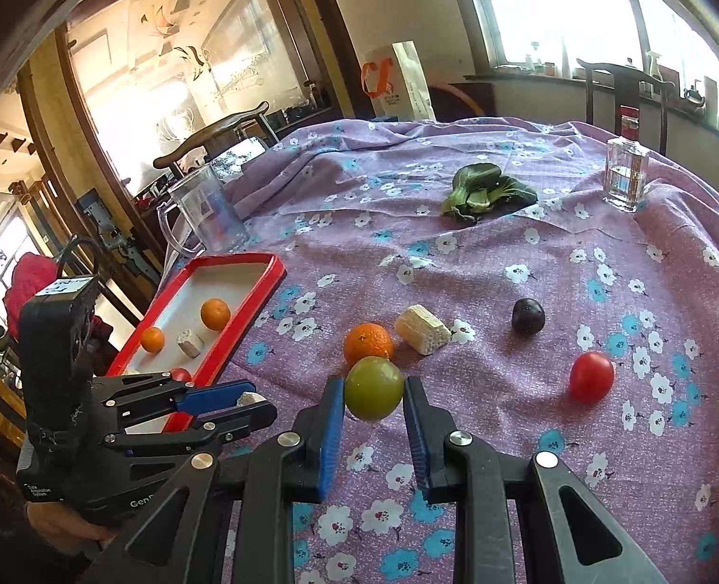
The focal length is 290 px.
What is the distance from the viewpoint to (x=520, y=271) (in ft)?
0.751

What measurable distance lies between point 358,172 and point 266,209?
0.610 feet

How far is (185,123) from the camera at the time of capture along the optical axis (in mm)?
1111

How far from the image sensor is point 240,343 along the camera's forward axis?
28.2 centimetres

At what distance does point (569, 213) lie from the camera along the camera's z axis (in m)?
0.267

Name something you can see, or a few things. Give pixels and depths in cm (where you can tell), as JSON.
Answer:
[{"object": "dark plum", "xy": [528, 316], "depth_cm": 18.1}, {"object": "clear plastic jug", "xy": [208, 216]}, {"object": "pale block", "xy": [423, 335], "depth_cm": 19.5}, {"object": "loose orange", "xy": [368, 344], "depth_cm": 19.7}, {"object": "clear glass bottle", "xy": [625, 176]}, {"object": "round green fruit", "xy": [374, 394], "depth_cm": 11.1}]

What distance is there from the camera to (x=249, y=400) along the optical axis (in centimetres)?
17.6

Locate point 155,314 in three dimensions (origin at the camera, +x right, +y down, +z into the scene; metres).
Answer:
(-0.307, 0.029, 0.359)

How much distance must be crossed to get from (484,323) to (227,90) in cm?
166.0

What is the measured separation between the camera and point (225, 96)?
45.95 inches

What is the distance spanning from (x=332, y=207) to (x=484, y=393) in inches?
14.26

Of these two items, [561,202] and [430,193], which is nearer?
[561,202]

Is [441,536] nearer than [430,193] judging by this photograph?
Yes

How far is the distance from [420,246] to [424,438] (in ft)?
0.804

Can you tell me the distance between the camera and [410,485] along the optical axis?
0.140m

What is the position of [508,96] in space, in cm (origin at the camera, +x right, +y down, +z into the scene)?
(75.6, -103.4, 111.2)

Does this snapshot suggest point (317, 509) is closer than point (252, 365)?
Yes

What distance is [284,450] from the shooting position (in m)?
0.072
